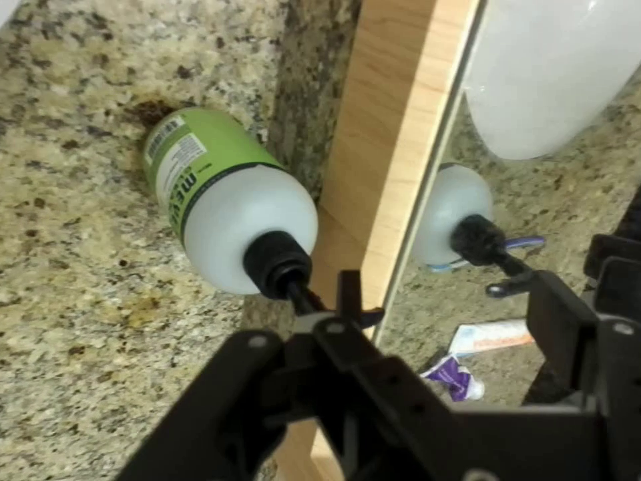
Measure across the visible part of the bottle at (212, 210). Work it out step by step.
True size ≈ 6.0 cm
Endpoints: (181, 242), (269, 153)
Size in pixels = √((269 − 181)² + (242 − 153)²) = 125 px
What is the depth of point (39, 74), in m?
0.254
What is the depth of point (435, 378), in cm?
62.0
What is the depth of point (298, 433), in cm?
33.9
